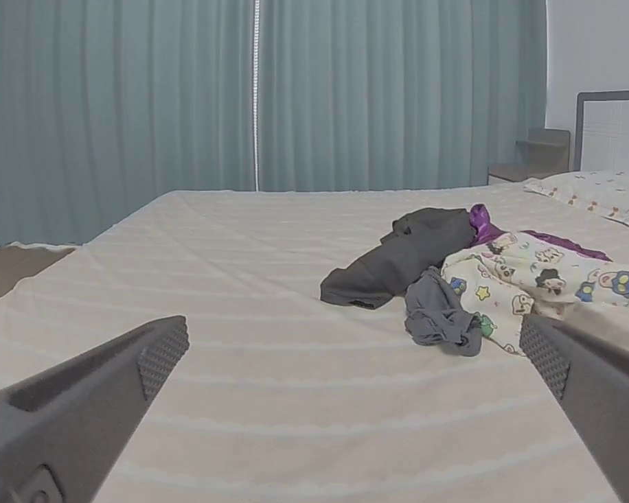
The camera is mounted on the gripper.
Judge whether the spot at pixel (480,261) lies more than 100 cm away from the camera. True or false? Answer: False.
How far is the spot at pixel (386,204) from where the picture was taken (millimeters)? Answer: 1299 mm.
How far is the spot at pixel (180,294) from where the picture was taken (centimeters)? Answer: 68.2 cm.
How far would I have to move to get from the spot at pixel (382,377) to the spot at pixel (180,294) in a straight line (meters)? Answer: 0.405 m.
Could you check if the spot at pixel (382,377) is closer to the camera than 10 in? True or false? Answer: False.
